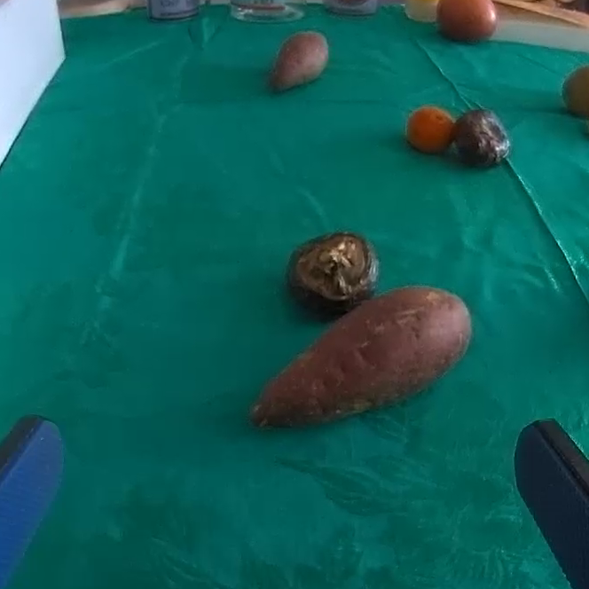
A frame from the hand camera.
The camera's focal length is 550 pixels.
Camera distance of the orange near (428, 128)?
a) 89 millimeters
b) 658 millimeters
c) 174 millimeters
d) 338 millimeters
d) 338 millimeters

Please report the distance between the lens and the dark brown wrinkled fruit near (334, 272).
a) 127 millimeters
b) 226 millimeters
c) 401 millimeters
b) 226 millimeters

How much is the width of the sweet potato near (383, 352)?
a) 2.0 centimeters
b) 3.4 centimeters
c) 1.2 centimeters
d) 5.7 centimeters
b) 3.4 centimeters

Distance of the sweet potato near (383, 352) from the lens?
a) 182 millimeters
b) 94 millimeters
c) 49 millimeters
a) 182 millimeters

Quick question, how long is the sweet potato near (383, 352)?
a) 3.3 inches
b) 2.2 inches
a) 3.3 inches

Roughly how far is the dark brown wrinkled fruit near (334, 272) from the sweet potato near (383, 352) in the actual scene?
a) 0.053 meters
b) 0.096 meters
a) 0.053 meters

